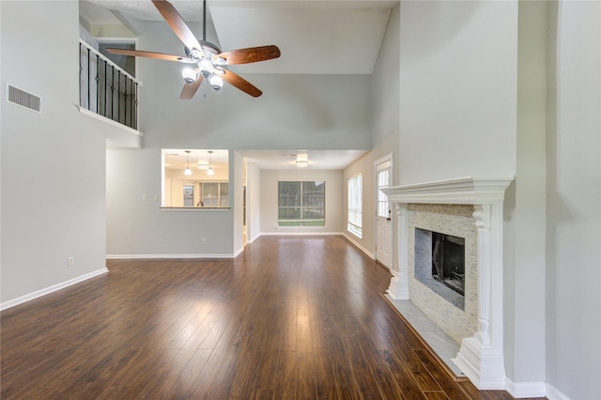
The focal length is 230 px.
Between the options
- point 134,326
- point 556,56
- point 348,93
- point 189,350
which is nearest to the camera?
point 556,56

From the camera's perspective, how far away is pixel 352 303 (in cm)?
279

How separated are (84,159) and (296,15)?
427 cm

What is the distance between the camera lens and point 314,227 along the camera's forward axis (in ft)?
27.9

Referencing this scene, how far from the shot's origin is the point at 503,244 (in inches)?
60.9

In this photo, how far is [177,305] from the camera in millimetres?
2771

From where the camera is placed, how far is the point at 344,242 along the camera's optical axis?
22.5ft

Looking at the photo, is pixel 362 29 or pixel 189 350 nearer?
pixel 189 350

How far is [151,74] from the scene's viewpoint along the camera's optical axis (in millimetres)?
4961

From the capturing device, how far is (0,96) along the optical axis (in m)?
2.61

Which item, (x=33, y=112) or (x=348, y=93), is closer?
(x=33, y=112)

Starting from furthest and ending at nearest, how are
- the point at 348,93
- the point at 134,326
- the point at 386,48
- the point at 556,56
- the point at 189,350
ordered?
the point at 348,93 → the point at 386,48 → the point at 134,326 → the point at 189,350 → the point at 556,56

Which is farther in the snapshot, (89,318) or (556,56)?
(89,318)

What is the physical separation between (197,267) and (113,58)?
5478 millimetres

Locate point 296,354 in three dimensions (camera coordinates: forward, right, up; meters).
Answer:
(1.88, -0.03, -1.25)

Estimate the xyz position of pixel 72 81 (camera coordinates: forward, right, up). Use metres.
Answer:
(3.50, -3.45, 1.80)

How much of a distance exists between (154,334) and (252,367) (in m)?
1.10

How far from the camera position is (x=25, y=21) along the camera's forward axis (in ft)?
9.47

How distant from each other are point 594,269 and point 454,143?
1.20 meters

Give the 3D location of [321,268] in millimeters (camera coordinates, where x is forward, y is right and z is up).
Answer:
(4266, 390, -1256)

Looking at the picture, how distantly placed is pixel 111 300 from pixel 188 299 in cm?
96

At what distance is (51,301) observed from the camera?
2.87 metres

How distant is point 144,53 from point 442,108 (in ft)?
10.9
